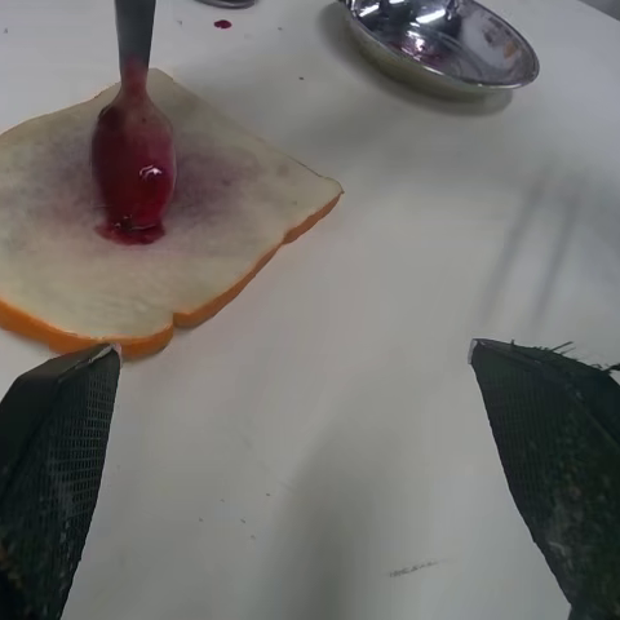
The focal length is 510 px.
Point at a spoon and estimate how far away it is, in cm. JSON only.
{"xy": [134, 147], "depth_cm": 15.2}
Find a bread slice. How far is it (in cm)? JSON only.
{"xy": [119, 251], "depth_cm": 16.7}
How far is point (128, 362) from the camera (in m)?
0.155
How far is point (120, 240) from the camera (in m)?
0.169
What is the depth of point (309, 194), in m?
0.208
